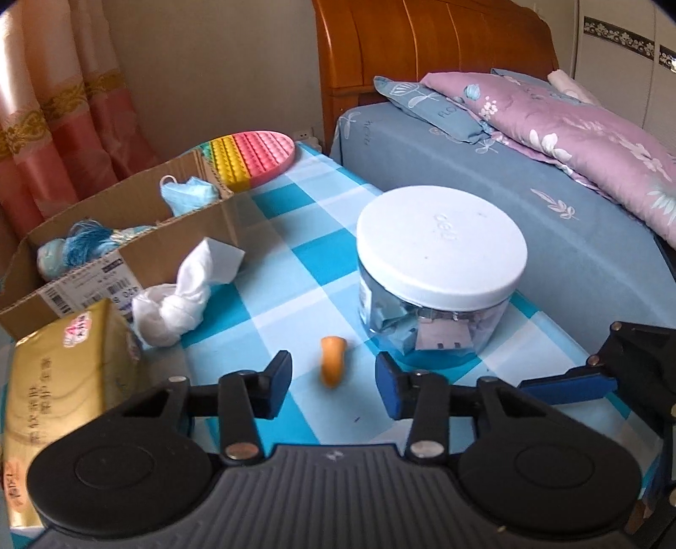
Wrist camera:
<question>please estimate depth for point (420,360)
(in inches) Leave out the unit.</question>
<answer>7.0</answer>
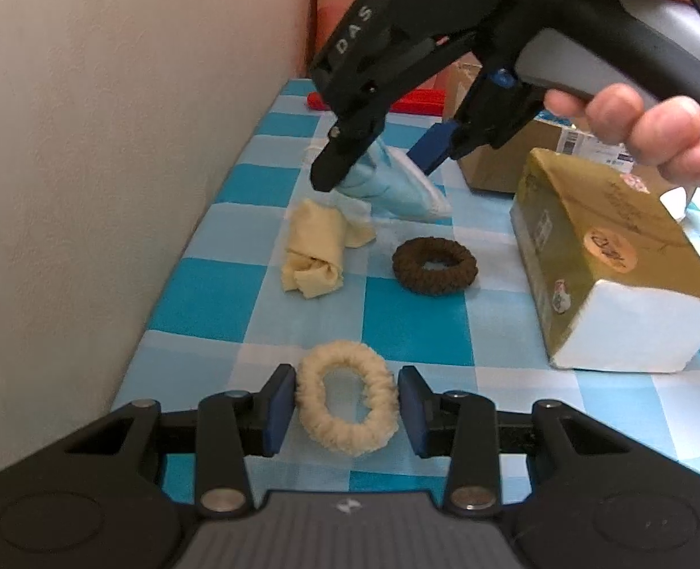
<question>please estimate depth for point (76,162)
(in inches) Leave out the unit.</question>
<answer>4.9</answer>
